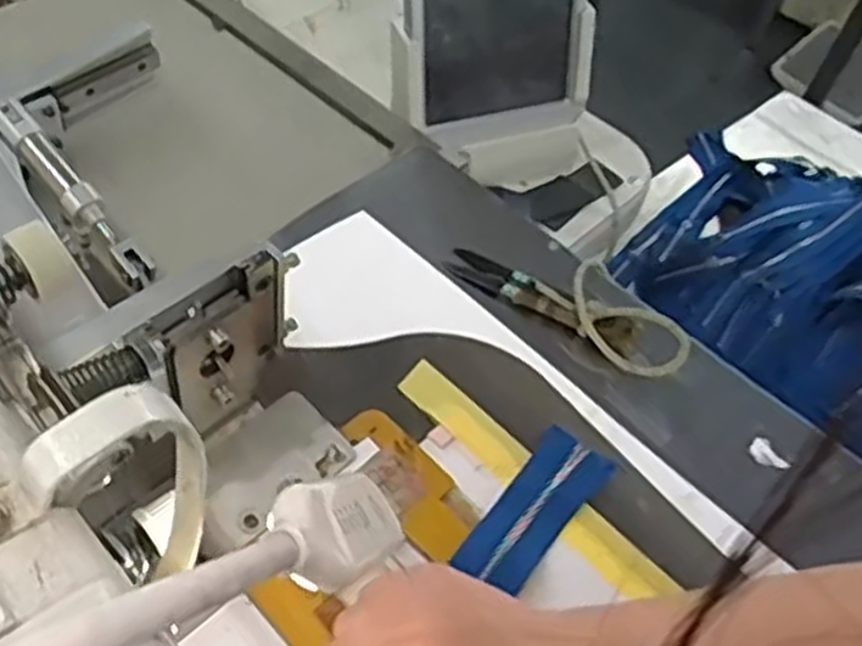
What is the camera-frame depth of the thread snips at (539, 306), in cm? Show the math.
Edges: (447, 261), (635, 346)
Real span parallel to the image plane: about 12.0 cm
Apparent span = sqrt((635 - 447)^2 + (346 - 261)^2) = 206 px
Focal length: about 900 px
Depth = focal length * real span / apparent span = 900 * 12.0 / 206 = 52.4 cm
